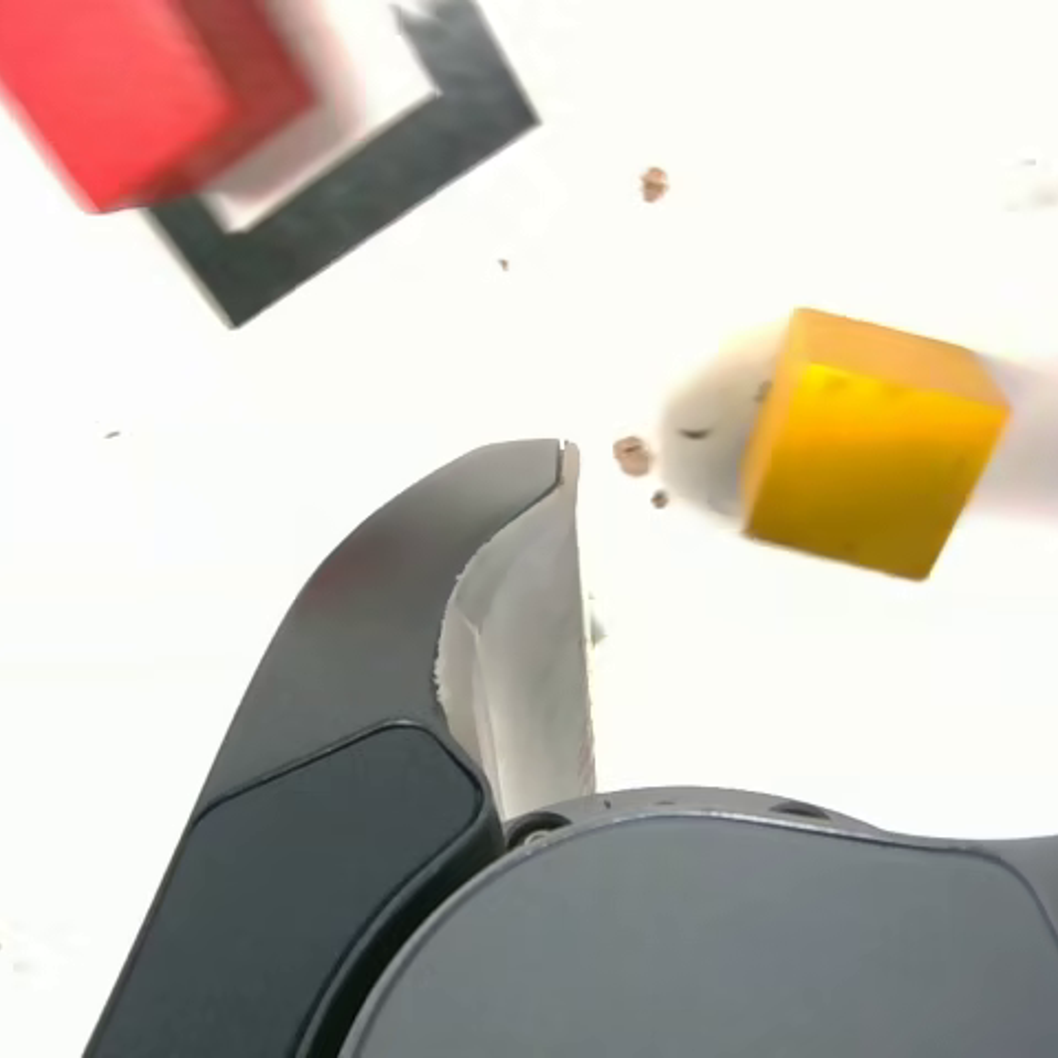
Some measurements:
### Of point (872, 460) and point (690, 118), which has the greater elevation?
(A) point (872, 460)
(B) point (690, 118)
A

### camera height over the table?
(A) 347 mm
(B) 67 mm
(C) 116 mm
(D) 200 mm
D

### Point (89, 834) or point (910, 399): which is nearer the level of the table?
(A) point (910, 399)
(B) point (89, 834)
B

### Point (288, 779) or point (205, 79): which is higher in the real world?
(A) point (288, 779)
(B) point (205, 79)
A

